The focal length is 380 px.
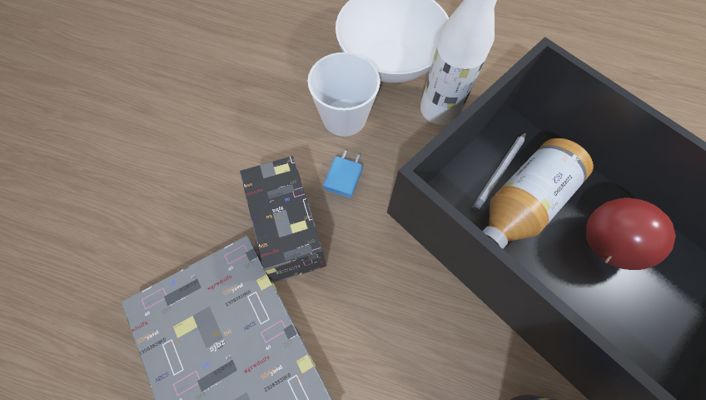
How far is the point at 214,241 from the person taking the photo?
1.560 ft

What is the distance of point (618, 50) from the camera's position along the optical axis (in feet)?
1.991

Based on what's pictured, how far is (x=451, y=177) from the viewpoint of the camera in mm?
512

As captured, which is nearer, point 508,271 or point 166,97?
point 508,271

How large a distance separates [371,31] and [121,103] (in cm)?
39.4

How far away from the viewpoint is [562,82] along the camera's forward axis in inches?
18.39

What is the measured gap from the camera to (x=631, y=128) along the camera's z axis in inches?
17.37

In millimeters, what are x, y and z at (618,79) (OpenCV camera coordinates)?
(411, -186, 584)

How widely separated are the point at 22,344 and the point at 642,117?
0.742 meters

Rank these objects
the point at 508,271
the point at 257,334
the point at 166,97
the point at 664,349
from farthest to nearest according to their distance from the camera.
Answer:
1. the point at 166,97
2. the point at 664,349
3. the point at 257,334
4. the point at 508,271

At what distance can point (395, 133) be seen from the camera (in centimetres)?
54.1

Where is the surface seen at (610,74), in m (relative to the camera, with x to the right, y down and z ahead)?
(0.401, -0.195, 0.588)

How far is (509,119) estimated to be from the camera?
549 millimetres

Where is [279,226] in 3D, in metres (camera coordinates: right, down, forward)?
(-0.080, 0.028, 0.408)

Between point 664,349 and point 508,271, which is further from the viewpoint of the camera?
point 664,349

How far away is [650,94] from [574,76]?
0.225m

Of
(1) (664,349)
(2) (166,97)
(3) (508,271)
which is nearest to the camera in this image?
(3) (508,271)

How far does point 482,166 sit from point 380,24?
0.281m

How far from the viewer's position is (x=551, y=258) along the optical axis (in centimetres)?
47.0

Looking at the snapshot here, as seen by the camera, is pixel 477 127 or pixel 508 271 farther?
pixel 477 127

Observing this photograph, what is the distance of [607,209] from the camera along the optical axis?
43.1 centimetres

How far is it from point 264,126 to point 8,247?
1.147 feet

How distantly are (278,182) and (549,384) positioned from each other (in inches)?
14.79
